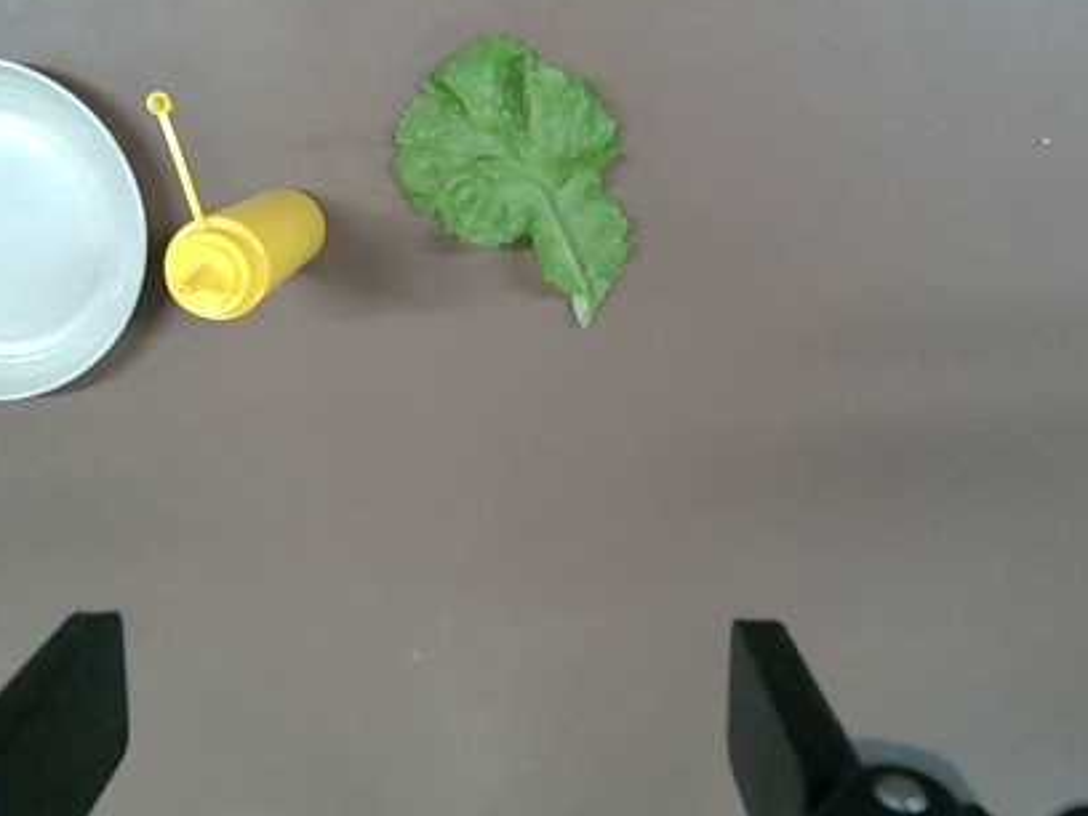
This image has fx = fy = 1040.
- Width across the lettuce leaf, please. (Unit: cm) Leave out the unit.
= 14.1
